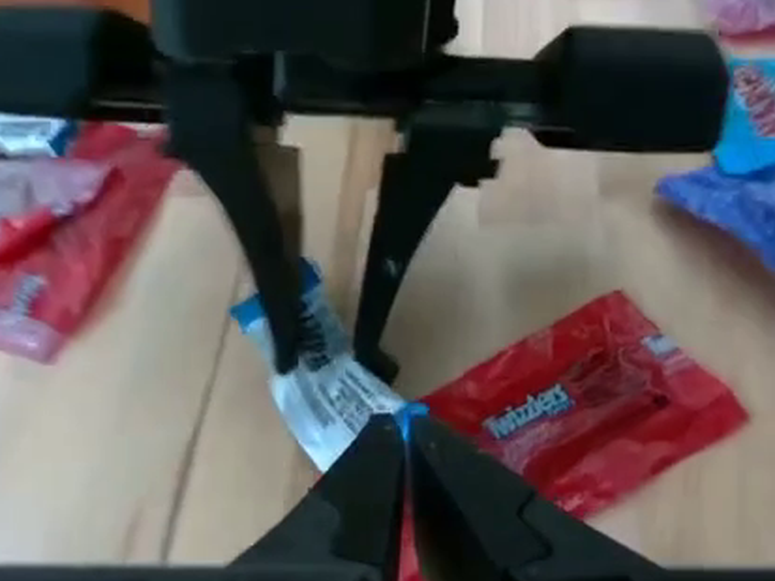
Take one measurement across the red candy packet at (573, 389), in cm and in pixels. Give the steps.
Actual size ≈ 5.2 cm
Opposite edges: (539, 332), (634, 489)
Apparent size = √((634 - 539)² + (489 - 332)²) = 184 px
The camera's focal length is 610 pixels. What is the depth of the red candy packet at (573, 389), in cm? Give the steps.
Distance from the camera = focal length × actual size / apparent size = 610 × 5.2 / 184 = 17.2 cm
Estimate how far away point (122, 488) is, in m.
0.19
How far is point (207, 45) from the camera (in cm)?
10.9
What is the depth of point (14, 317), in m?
0.24
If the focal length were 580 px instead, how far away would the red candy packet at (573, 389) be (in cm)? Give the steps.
Distance from the camera = focal length × actual size / apparent size = 580 × 5.2 / 184 = 16.4 cm
